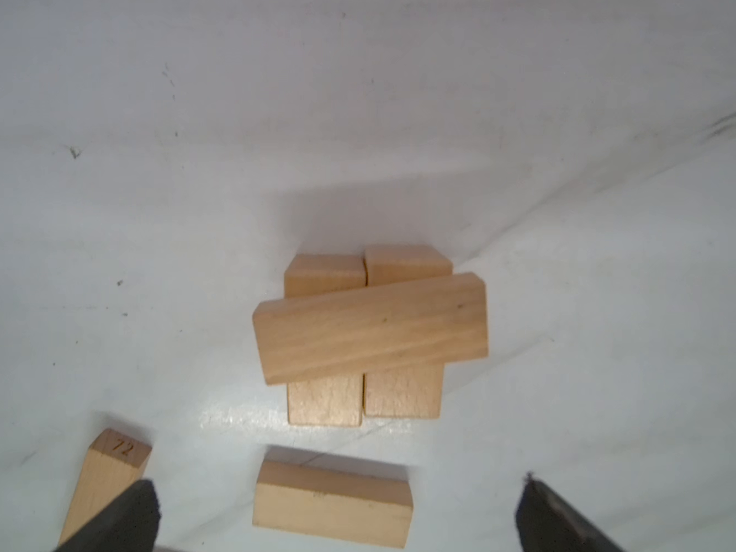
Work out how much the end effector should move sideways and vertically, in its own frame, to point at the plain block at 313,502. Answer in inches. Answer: 0.4 left, 2.9 down
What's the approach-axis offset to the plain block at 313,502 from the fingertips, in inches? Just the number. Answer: 2.1
